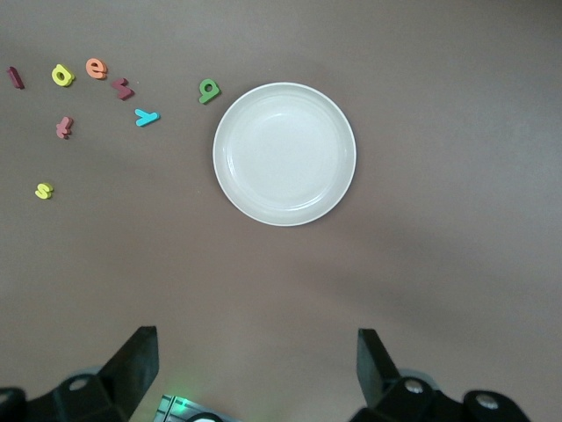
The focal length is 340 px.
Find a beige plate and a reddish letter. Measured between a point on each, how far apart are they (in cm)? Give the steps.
Beige plate: pixel (284, 155), depth ≈ 48.7 cm
Reddish letter: pixel (65, 128), depth ≈ 49.9 cm
Gap in the image plane ≈ 32.8 cm
Depth gap = 49.9 - 48.7 = 1.2 cm
Distance = sqrt(gap in the image plane^2 + depth gap^2) = sqrt(32.8^2 + 1.2^2) = 32.8 cm
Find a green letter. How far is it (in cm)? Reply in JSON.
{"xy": [208, 90], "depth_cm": 47.4}
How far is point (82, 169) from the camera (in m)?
0.52
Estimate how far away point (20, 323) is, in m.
0.62
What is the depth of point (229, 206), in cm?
52.2
